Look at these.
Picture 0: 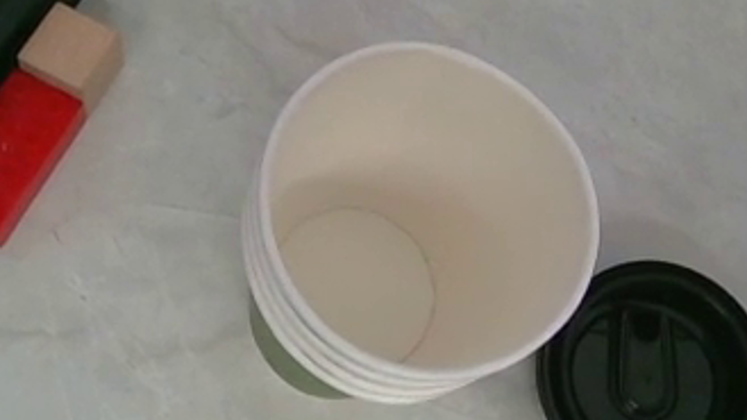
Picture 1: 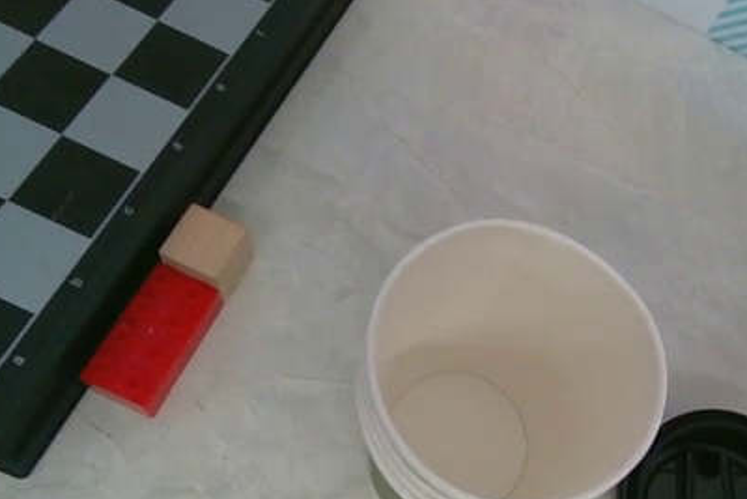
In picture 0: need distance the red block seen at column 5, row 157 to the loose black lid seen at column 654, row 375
approx. 27.4 cm
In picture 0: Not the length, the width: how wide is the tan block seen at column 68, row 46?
approx. 3.6 cm
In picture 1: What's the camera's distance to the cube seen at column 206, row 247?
approx. 33.7 cm
